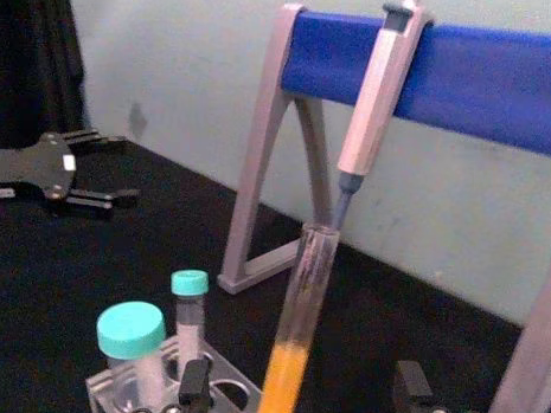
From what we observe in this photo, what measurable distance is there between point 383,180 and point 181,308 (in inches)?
12.35

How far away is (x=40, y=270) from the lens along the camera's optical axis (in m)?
0.50

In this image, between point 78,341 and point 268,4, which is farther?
point 268,4

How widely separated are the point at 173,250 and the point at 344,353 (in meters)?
0.24

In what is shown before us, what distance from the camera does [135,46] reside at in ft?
2.70

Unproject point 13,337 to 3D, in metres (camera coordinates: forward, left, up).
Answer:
(0.399, 0.227, -0.114)

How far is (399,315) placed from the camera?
1.491ft

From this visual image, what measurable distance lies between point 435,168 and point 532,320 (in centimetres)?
22.2

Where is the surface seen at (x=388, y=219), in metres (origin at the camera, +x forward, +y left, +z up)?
(0.534, -0.129, -0.015)

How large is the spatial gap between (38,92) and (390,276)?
841 millimetres

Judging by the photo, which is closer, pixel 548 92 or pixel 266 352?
pixel 548 92

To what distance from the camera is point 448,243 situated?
0.49 meters

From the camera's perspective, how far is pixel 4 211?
0.62 meters

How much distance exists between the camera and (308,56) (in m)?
0.41

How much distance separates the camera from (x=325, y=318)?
0.45 metres

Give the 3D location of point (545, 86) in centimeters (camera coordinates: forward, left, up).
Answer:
(27.7, -16.1, 7.1)

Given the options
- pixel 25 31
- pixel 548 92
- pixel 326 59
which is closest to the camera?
pixel 548 92

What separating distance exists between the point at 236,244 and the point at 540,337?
0.28 metres

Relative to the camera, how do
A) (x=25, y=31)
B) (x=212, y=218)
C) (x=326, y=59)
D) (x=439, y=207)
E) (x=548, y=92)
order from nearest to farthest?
(x=548, y=92) → (x=326, y=59) → (x=439, y=207) → (x=212, y=218) → (x=25, y=31)

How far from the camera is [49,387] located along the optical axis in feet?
1.15

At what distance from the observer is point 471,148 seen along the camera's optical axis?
44.4cm

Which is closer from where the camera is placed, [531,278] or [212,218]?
[531,278]

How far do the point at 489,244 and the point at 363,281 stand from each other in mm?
135
